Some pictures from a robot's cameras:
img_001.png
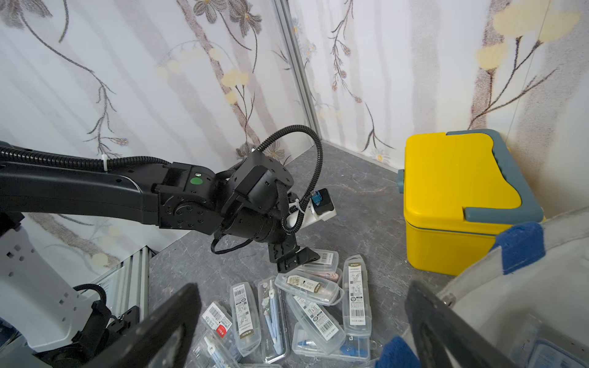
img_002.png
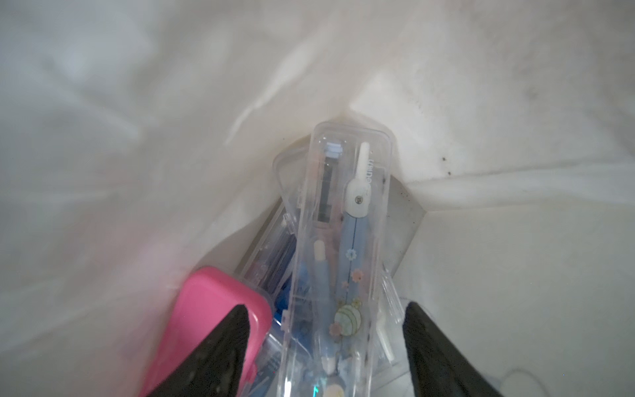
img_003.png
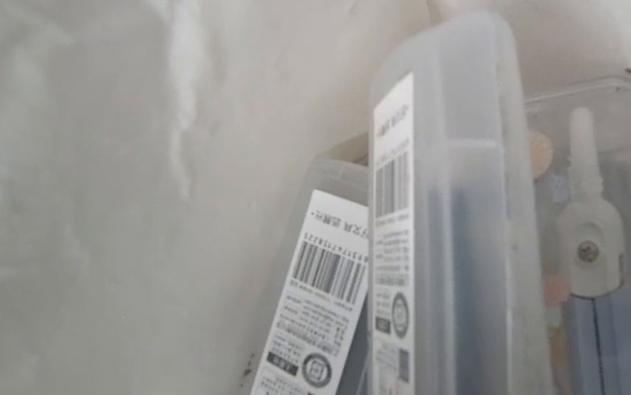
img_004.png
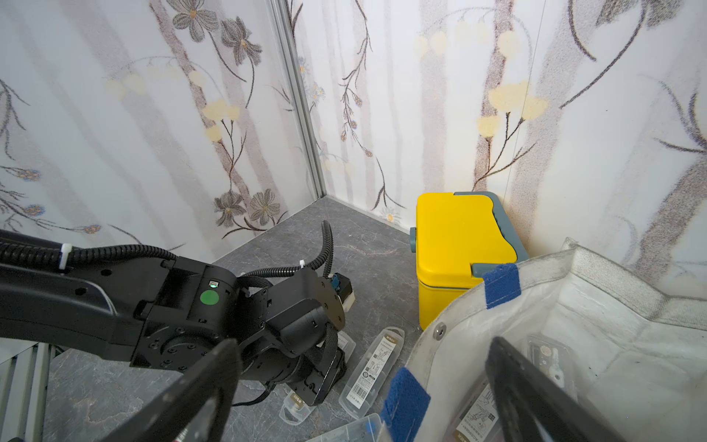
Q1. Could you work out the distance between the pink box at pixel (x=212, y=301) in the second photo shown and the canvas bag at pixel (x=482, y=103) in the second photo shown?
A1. 5.2 inches

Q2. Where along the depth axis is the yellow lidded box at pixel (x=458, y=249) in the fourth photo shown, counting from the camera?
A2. 15.4 inches

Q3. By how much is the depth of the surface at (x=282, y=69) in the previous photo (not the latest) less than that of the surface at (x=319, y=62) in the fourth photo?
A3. 22.0 inches

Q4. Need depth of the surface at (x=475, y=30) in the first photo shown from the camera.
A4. 13.5 inches

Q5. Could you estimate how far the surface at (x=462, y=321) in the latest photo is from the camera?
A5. 8.9 inches

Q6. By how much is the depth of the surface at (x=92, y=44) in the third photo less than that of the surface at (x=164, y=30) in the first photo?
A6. 18.1 inches

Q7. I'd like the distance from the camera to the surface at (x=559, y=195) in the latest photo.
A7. 16.7 inches

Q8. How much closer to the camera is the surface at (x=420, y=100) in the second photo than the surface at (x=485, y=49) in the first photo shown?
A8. 10.2 inches

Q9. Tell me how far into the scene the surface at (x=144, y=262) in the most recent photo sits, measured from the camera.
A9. 8.4 inches

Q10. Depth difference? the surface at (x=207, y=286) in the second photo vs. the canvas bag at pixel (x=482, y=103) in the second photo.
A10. 1.8 inches

